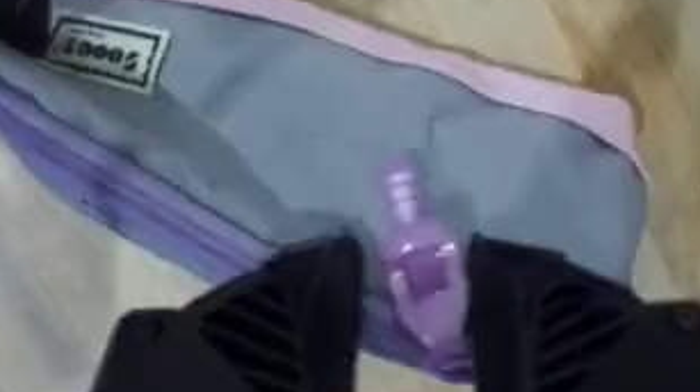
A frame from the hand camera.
Q: is the spot at pixel column 605, row 224 nearer to camera compared to the spot at pixel column 49, row 222
Write 1 for yes and 0 for no.
A: 1
Q: Depth estimate for the spot at pixel column 233, row 55, please. No need to be exact.
A: 24 cm
Q: how far between the spot at pixel column 85, row 19 and the spot at pixel column 87, row 44
No need to be exact.
A: 1 cm
Q: Looking at this photo, what's the depth of the spot at pixel column 85, row 19? No need to be exact.
A: 25 cm
